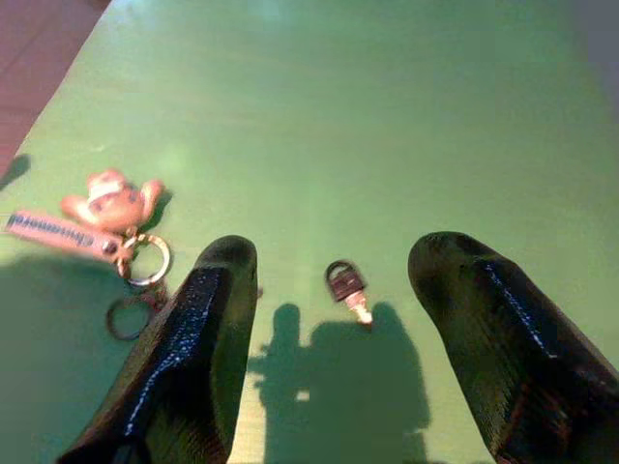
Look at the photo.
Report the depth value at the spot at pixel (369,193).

I'd say 261mm.

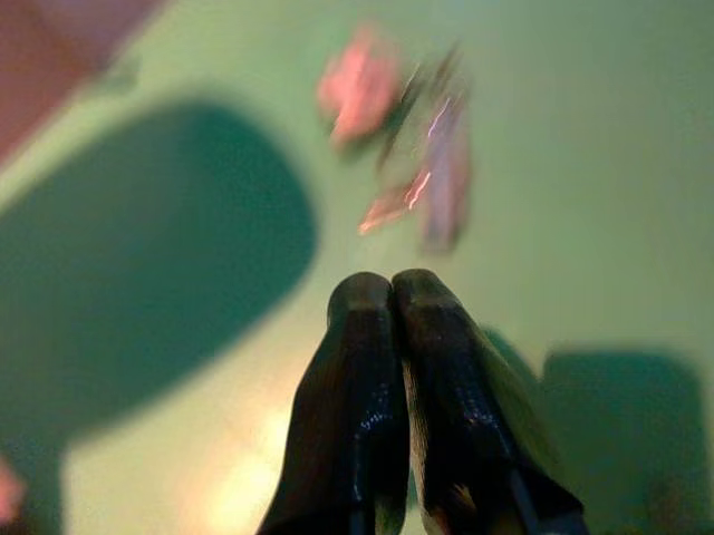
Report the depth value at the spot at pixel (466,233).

I'd say 168mm.

